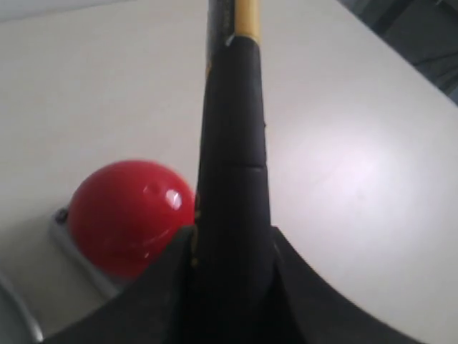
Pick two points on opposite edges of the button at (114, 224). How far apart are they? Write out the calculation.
True span: about 9.1 cm
Opposite edges: (76, 261), (172, 170)
Apparent span = sqrt((172 - 76)^2 + (261 - 170)^2) = 132 px
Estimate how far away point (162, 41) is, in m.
0.429
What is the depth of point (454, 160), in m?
0.545
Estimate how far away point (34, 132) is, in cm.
29.8
